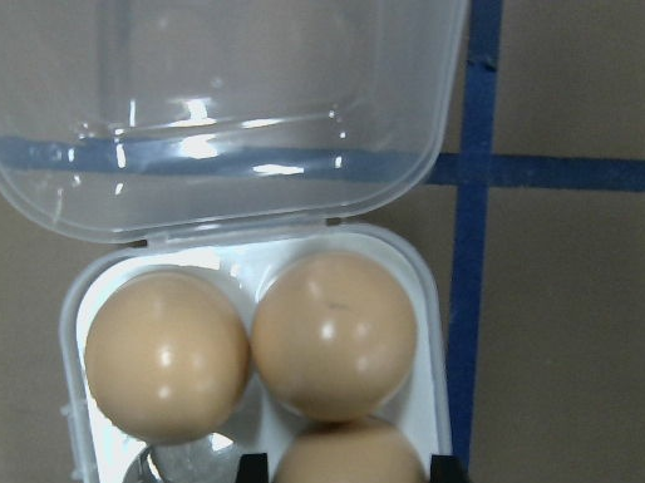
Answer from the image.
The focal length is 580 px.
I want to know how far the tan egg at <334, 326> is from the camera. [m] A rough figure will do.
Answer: Depth: 0.13 m.
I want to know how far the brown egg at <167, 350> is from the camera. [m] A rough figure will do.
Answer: Depth: 0.13 m.
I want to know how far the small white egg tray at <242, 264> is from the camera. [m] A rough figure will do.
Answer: Depth: 0.16 m.
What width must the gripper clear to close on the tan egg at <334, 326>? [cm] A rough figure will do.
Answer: It's about 4 cm across.
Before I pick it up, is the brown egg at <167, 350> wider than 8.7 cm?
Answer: Nope
